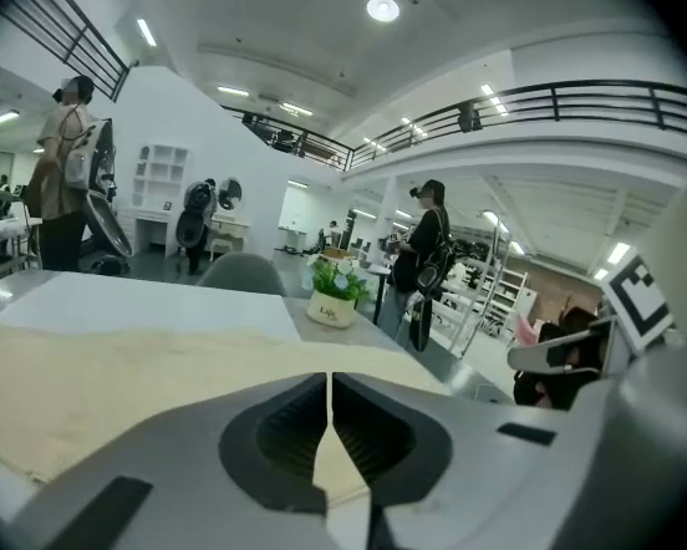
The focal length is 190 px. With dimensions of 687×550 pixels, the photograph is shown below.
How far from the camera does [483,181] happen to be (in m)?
2.598

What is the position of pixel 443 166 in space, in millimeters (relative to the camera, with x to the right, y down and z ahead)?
(1532, -1638, 2479)

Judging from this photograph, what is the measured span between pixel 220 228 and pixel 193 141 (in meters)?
1.771

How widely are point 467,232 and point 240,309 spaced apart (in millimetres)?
3045

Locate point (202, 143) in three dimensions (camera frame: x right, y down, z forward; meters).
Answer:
(-2.508, -2.440, 2.474)

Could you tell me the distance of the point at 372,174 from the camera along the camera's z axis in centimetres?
409.8

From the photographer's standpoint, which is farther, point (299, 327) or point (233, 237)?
point (233, 237)

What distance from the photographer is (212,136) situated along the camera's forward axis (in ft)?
8.287

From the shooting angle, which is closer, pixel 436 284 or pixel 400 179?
pixel 436 284

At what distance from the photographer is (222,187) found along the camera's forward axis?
2.927 m

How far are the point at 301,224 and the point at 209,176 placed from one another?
3.559 meters

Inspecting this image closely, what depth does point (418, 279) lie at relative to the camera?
137.9 cm

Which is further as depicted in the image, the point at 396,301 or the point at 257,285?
the point at 396,301

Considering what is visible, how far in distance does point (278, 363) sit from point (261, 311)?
212mm

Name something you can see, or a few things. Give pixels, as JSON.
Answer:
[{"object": "cloth", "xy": [113, 368]}]

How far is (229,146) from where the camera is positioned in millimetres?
2764

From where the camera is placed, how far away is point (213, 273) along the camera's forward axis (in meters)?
0.668

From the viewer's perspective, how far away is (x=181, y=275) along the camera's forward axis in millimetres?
2015
